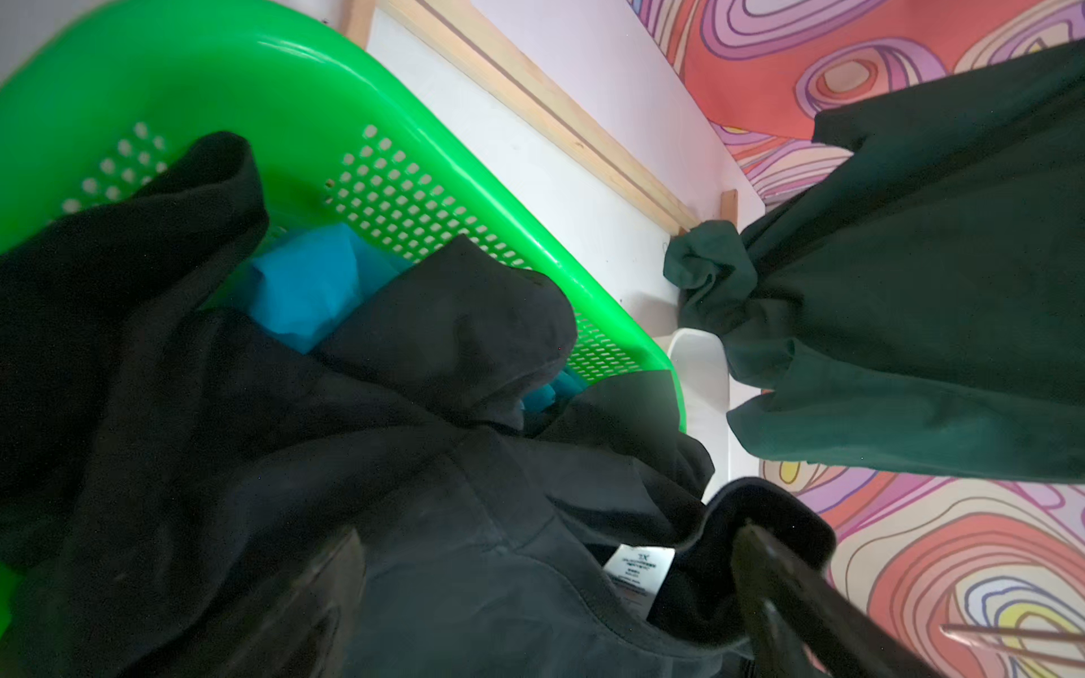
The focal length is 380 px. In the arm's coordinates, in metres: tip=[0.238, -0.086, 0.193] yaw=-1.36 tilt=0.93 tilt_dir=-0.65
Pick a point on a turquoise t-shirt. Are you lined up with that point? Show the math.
Turquoise t-shirt: at (306, 287)
Going straight down, the gripper lands at: (441, 500)
Gap right in the image ≈ -0.029 m
Gap up in the image ≈ 0.074 m
Image right, in the arm's axes = (cos(yaw), sin(yaw)) = (cos(-1.36), sin(-1.36)) = (0.209, -0.978)
Image up, in the arm's axes = (-sin(yaw), cos(yaw)) = (0.978, 0.209)
Move = gap right · image right + gap up · image up = -0.029 · (0.209, -0.978) + 0.074 · (0.978, 0.209) = (0.066, 0.044) m
Target = tip + move = (0.238, -0.086) + (0.066, 0.044) = (0.304, -0.042) m
Distance to move = √(0.066² + 0.044²) = 0.079 m
Lined up (within 0.02 m)? 0.079 ≥ 0.02, so no
